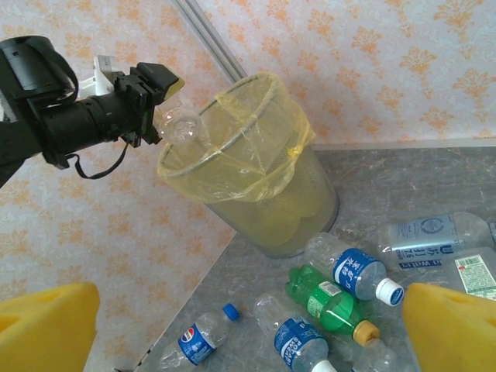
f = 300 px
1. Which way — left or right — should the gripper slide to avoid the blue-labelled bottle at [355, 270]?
left
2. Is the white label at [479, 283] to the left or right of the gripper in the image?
right
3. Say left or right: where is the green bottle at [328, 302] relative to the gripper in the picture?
right
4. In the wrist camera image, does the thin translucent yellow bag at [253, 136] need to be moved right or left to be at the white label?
right
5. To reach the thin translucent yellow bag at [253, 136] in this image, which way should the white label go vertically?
up
